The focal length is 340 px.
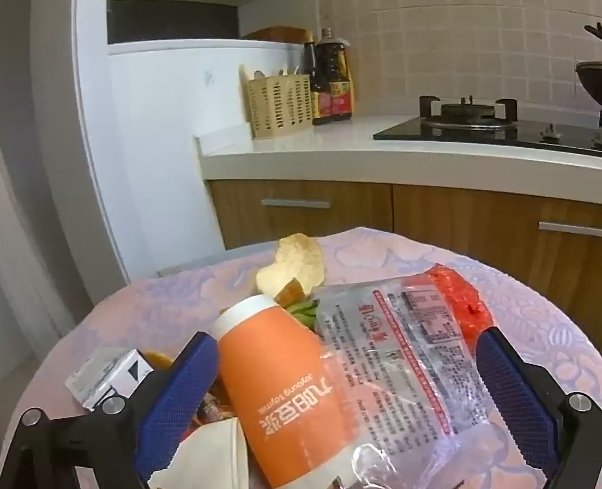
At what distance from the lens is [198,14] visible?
35.95 inches

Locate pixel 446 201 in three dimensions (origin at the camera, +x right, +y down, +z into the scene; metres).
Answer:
(0.209, -0.063, 0.450)

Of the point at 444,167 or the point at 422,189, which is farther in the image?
the point at 422,189

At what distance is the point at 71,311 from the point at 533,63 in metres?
1.430

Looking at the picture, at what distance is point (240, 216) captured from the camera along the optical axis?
682 mm

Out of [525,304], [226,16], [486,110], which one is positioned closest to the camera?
[525,304]

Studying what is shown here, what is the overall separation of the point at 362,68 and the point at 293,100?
0.360 meters

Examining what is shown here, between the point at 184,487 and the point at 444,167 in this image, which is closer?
the point at 184,487

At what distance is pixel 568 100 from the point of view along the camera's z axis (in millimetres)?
654

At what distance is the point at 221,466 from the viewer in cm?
14.5

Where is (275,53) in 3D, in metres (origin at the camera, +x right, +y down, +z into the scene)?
(-0.085, -0.512, 0.800)

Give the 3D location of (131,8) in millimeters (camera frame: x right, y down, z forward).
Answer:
(-531, -678, 708)

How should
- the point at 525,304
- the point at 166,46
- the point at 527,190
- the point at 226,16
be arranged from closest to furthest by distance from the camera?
1. the point at 525,304
2. the point at 527,190
3. the point at 166,46
4. the point at 226,16

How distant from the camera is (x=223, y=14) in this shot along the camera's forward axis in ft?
3.282

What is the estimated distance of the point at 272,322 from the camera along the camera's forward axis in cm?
18.6

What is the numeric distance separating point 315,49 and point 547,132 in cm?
65.6

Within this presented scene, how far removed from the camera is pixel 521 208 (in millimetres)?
390

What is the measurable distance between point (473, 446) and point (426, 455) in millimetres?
73

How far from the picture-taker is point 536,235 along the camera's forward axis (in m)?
0.394

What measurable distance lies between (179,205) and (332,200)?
0.306m

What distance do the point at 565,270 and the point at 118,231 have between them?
0.722 metres

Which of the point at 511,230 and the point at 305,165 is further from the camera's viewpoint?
the point at 305,165

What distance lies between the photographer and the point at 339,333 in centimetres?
18.4
